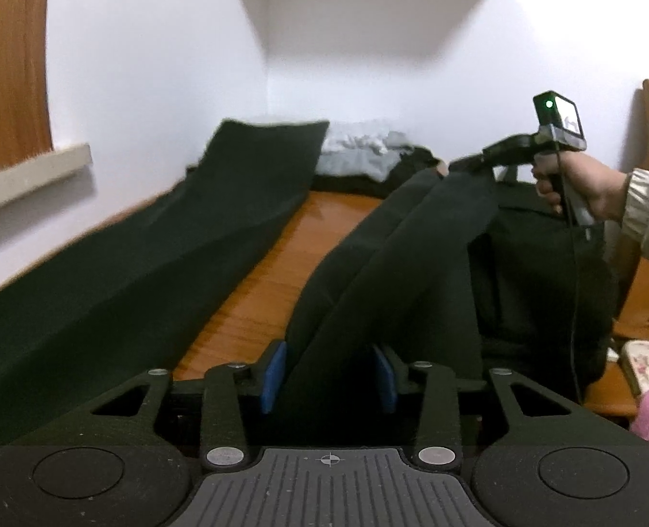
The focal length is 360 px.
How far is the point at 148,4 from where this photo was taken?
37.7cm

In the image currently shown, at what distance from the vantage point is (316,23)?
66.1cm

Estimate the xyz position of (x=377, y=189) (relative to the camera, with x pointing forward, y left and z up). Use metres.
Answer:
(0.488, -0.073, 0.101)

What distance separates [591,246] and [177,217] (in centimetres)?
70.3

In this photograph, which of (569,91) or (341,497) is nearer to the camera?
(341,497)

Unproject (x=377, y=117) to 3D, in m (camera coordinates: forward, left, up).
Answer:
(0.735, -0.114, 0.316)

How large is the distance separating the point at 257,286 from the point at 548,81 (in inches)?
27.72

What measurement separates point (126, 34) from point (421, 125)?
593mm

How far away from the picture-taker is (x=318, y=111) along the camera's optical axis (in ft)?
2.488

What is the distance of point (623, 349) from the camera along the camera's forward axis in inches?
22.03

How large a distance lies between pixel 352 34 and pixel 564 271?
62.4 cm

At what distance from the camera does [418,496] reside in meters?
0.047

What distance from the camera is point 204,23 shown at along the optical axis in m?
0.502

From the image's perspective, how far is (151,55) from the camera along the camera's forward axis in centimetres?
42.3

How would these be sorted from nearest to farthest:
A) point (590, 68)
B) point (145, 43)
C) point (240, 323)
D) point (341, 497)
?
point (341, 497)
point (240, 323)
point (145, 43)
point (590, 68)

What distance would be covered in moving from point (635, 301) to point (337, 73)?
81.3 cm

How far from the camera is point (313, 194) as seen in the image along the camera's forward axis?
50.1 cm

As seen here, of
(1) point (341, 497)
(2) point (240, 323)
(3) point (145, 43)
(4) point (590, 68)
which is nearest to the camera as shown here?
(1) point (341, 497)

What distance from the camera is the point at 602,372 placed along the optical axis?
0.464 m

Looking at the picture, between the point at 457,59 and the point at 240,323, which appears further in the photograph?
the point at 457,59

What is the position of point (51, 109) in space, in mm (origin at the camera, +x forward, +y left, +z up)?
(297, 315, 175)

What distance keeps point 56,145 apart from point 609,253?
0.975 meters
